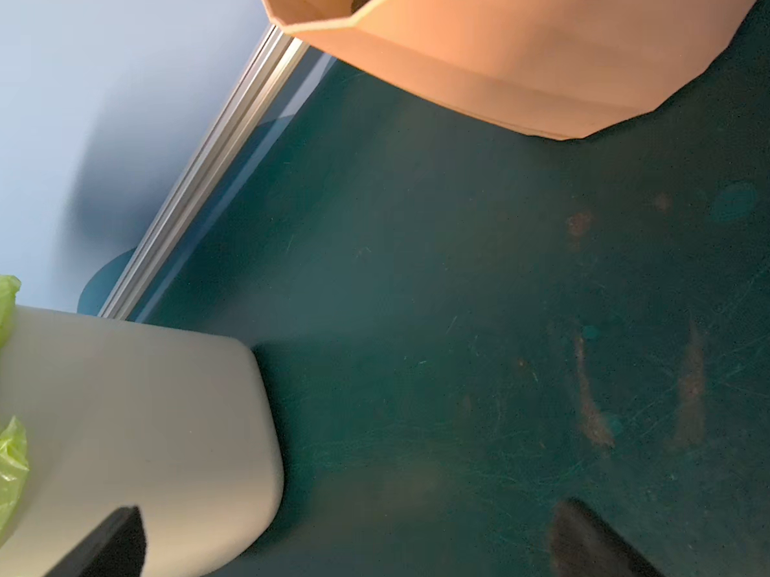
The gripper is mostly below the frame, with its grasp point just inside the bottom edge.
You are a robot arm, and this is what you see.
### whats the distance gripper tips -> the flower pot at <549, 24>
6.4 inches

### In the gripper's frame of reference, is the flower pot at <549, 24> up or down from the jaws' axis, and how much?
up 3.7 inches

